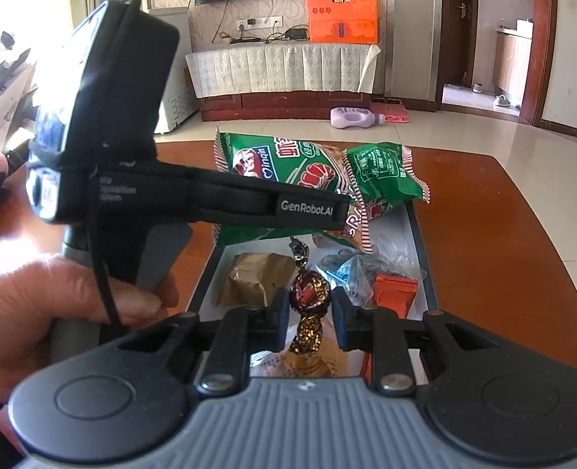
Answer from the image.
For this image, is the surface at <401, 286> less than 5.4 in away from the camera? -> no
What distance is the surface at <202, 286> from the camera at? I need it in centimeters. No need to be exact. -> It's about 22 cm away.
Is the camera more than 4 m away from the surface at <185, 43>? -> no
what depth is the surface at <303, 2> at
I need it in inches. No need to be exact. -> I'd estimate 64 in.
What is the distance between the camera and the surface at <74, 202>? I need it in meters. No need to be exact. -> Its depth is about 0.08 m.
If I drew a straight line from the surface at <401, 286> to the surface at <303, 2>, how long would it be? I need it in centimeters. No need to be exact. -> roughly 217 cm
